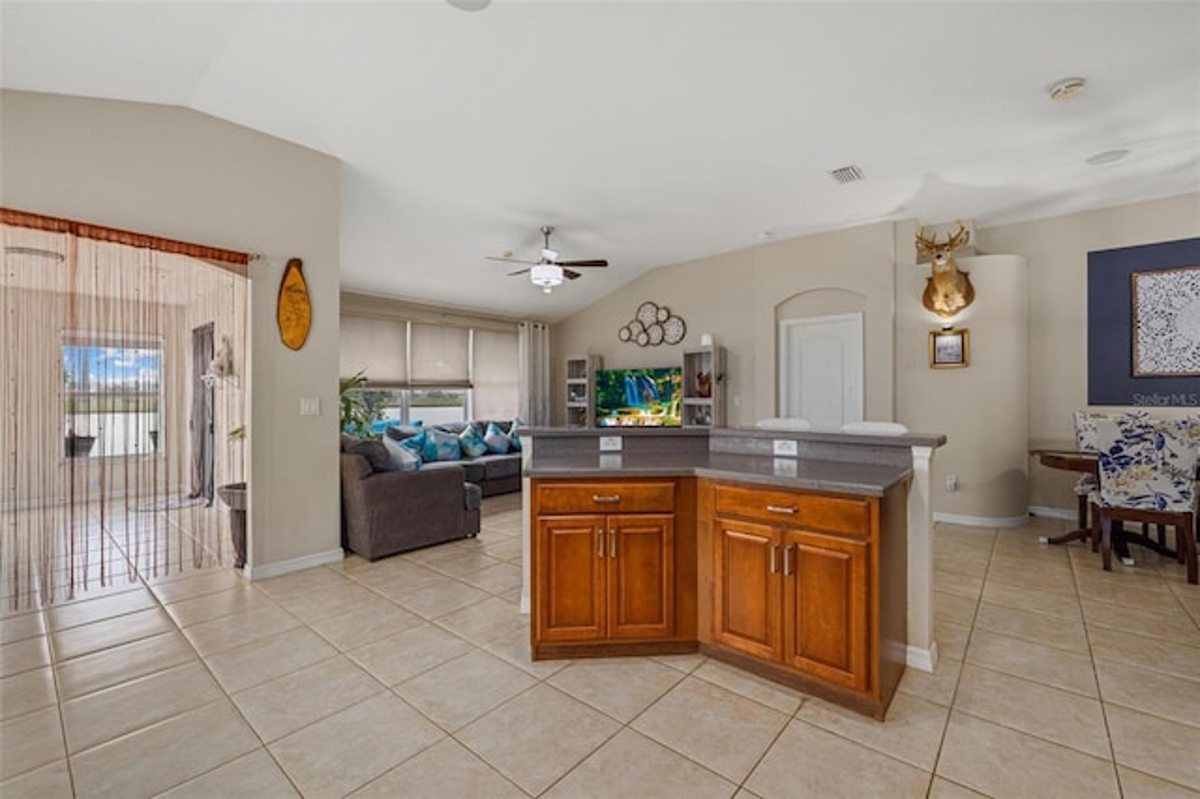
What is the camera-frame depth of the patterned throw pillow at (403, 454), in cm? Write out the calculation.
Opposite edges: (381, 441), (421, 464)
Real size across the view: about 36.9 cm
Size in the image = sqrt((421 - 381)^2 + (464 - 441)^2) = 46 px
Focal length: about 510 px
Depth = focal length * real size / size in the image = 510 * 36.9 / 46 = 409.1 cm
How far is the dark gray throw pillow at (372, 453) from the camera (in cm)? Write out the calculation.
Opposite edges: (348, 440), (392, 471)
Real size across the view: about 41.1 cm
Size in the image = sqrt((392 - 348)^2 + (471 - 440)^2) = 54 px
Depth = focal length * real size / size in the image = 510 * 41.1 / 54 = 388.2 cm
